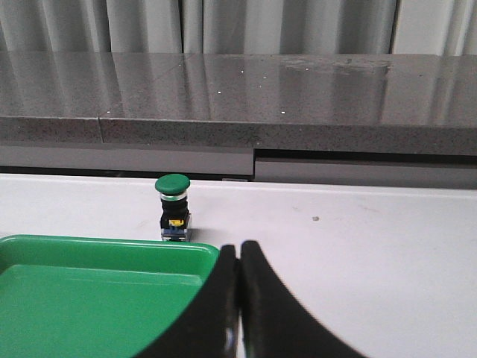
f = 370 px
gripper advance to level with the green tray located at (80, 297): 187 millimetres
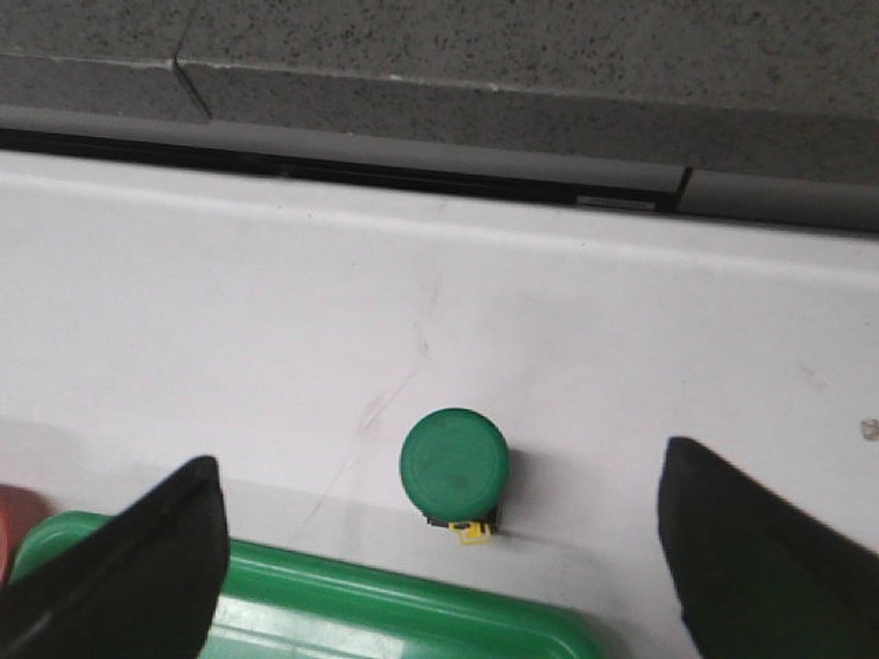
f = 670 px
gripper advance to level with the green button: 102 millimetres
